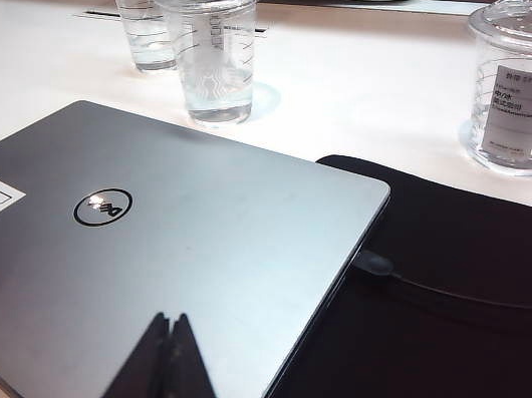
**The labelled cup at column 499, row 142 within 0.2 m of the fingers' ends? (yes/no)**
no

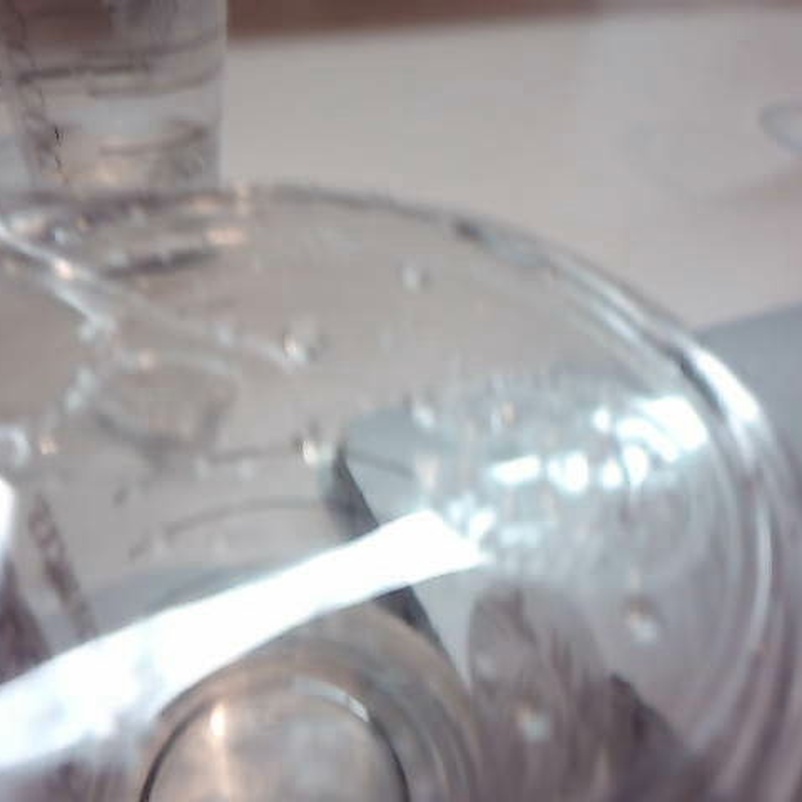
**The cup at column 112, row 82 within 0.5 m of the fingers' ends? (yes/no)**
yes

